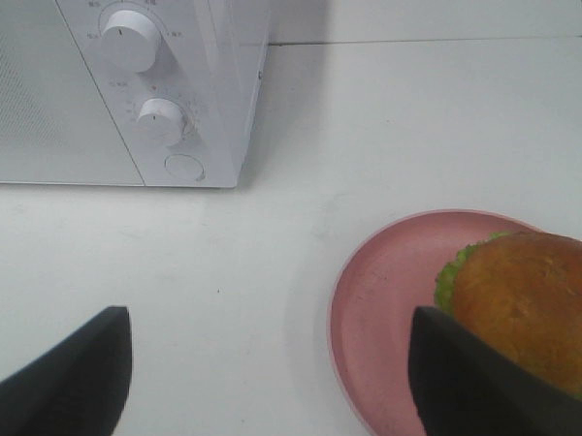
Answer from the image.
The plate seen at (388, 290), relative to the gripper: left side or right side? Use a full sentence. Measured against the claw, the plate seen at (388, 290) lies right.
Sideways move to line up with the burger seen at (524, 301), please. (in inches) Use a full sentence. The left-right offset of the burger seen at (524, 301) with respect to the end effector is 5.7 inches to the right.
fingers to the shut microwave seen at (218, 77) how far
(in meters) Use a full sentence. Right now, the shut microwave seen at (218, 77) is 0.293 meters from the gripper tips.
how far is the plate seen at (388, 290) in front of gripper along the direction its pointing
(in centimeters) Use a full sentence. The approach-axis offset between the TCP and the plate seen at (388, 290) is 24.0 centimeters.
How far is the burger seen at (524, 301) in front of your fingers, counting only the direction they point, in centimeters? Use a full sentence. The along-axis distance from the fingertips to the burger seen at (524, 301) works out to 13.6 centimeters.
